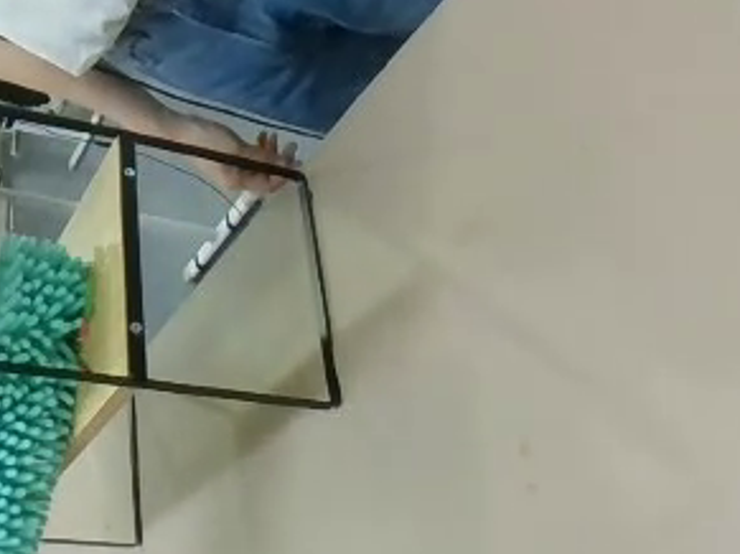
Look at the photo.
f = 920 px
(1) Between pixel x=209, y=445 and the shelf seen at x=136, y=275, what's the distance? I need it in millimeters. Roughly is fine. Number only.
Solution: 266
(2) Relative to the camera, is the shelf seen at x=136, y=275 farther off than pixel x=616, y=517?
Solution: yes
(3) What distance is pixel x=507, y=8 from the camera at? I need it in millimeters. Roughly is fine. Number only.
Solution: 559
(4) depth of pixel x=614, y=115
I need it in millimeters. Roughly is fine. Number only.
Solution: 472
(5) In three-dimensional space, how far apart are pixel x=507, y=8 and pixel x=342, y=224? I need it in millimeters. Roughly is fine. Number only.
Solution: 211
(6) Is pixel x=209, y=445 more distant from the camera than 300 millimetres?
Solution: yes
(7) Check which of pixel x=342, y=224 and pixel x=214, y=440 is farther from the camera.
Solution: pixel x=214, y=440
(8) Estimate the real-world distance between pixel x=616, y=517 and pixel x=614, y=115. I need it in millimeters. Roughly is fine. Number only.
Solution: 205
